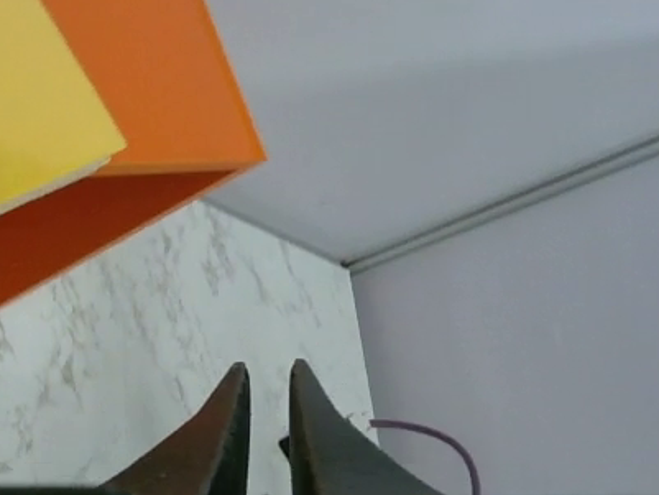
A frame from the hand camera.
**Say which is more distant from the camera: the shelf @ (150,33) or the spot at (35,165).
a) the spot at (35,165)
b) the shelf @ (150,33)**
b

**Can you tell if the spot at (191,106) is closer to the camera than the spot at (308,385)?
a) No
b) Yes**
a

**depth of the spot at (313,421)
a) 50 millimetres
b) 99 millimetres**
b

